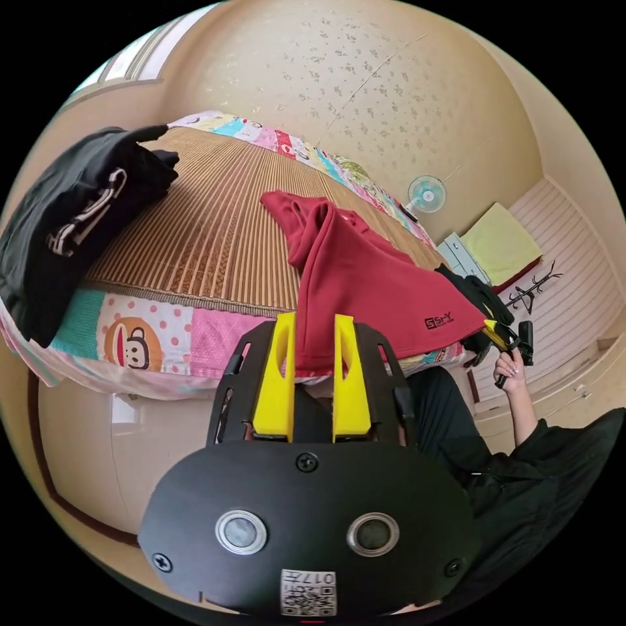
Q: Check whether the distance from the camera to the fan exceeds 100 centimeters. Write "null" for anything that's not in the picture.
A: yes
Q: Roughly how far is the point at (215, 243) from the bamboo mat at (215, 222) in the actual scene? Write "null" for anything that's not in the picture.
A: about 6 centimeters
